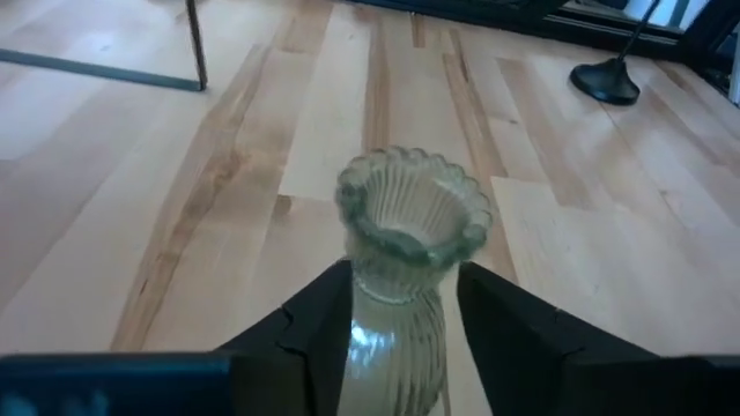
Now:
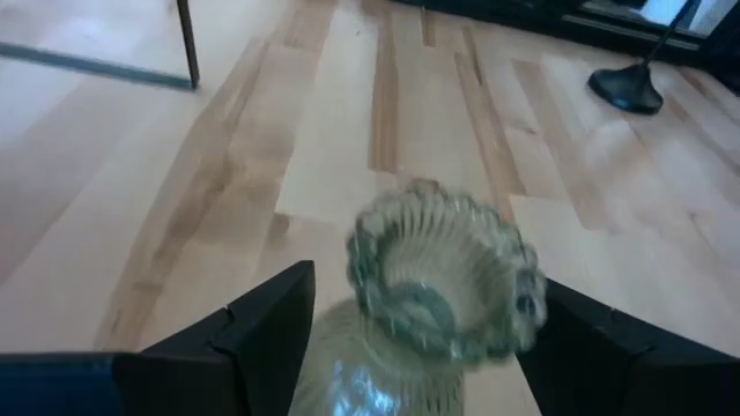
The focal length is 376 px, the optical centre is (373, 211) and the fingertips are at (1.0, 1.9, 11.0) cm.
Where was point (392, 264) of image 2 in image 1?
[374, 207]
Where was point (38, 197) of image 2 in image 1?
[66, 187]
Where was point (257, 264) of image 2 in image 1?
[264, 238]
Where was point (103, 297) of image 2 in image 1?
[131, 266]
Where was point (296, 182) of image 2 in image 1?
[297, 168]
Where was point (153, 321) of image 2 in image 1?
[174, 284]
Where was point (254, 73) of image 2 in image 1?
[257, 75]
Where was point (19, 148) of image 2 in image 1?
[46, 146]
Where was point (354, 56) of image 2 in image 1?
[348, 58]
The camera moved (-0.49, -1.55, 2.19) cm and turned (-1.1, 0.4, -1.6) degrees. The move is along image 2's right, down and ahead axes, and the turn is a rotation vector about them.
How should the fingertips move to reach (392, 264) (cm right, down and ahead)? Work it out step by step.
Match in image 1: (374, 207)
Lens distortion: small
Corrected for the turn = (374, 207) rotated by (1.1, -0.4, 1.6) degrees = (372, 200)
Shift in y = 200 - 264 = -64 px
Pixels from centre = 200 - 211 = -11 px
Depth = (focal length × move down - pixels from centre × move ahead) / shift = (376 × (-1.55) - (-11) × 2.19) / (-64) = (-582.8 - (-24.09)) / (-64) = -558.71 / (-64) = 8.7 cm
Right of the camera = (x - centre x) × depth / focal length = (392 - 373) × 8.7 / 376 = 0.4 cm
Down from the camera = (y - centre y) × depth / focal length = (264 - 211) × 8.7 / 376 = 1.2 cm
Offset = (right, down, depth) - fingertips = (0.4, 1.2, 8.7) - (1.0, 1.9, 11.0) = (-0.6, -0.7, -2.3) cm
Between the fingers? maybe
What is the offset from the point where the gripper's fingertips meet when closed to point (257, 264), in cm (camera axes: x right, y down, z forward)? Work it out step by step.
Match in image 1: (264, 238)
Lens distortion: small
Corrected for the turn = (264, 238) rotated by (1.1, -0.4, 1.6) degrees = (261, 228)
Shift in y = 228 - 264 = -36 px
Pixels from centre = 228 - 211 = 17 px
Depth = (focal length × move down - pixels from centre × move ahead) / shift = (376 × (-1.55) - 17 × 2.19) / (-36) = (-582.8 - 37.23) / (-36) = -620.03 / (-36) = 17.2 cm
Right of the camera = (x - centre x) × depth / focal length = (257 - 373) × 17.2 / 376 = -5.3 cm
Down from the camera = (y - centre y) × depth / focal length = (264 - 211) × 17.2 / 376 = 2.4 cm
Offset = (right, down, depth) - fingertips = (-5.3, 2.4, 17.2) - (1.0, 1.9, 11.0) = (-6.3, 0.5, 6.2) cm
Between the fingers? no
